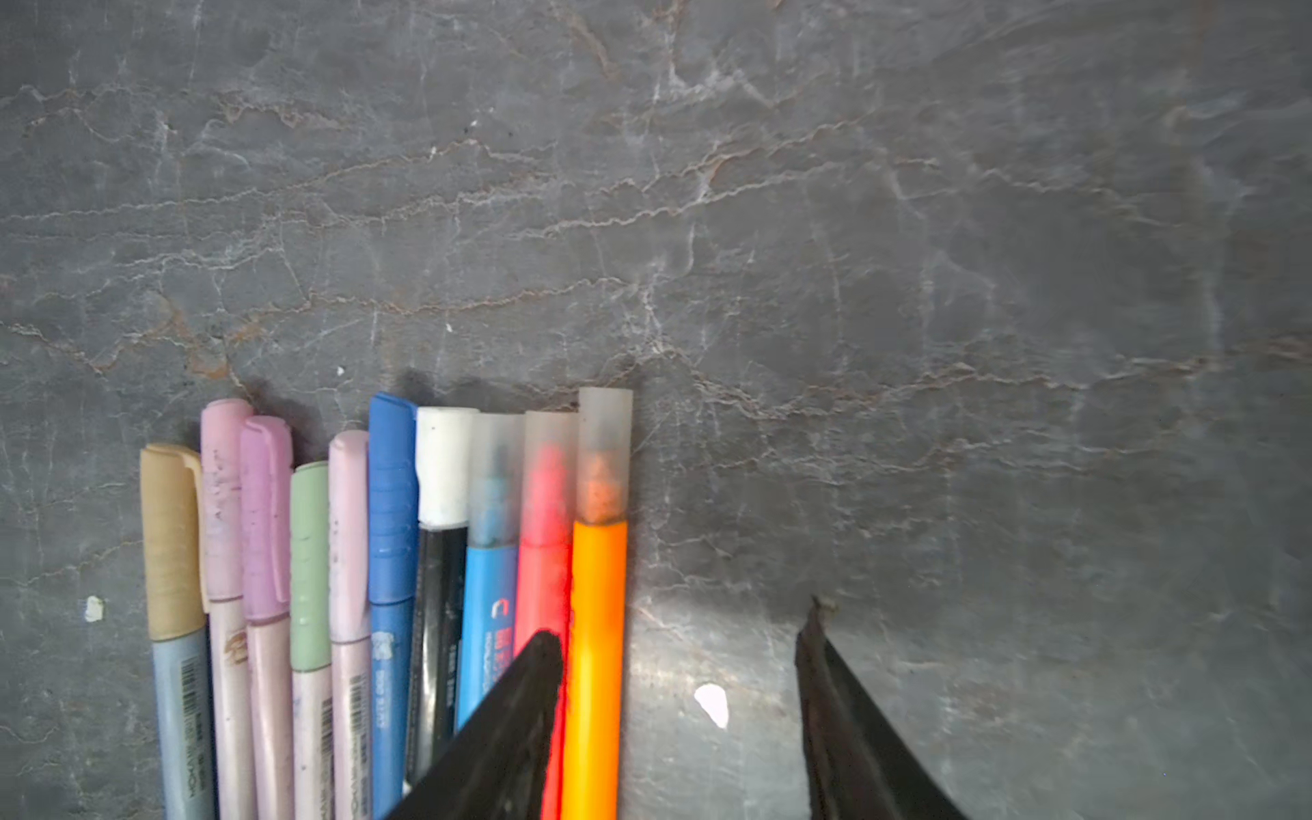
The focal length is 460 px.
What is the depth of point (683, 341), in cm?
13.6
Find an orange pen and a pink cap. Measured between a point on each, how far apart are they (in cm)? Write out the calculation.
Orange pen: pixel (594, 681), depth ≈ 13.0 cm
Pink cap: pixel (266, 434), depth ≈ 14.3 cm
Difference across the image ≈ 12.2 cm
Depth difference = 14.3 − 13.0 = 1.3 cm
Total distance = √(difference across the image² + depth difference²) = √(12.2² + 1.3²) = 12.3 cm
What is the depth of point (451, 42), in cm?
14.8
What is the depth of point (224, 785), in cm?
14.5
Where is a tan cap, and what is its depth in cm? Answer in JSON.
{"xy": [171, 522], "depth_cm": 14.8}
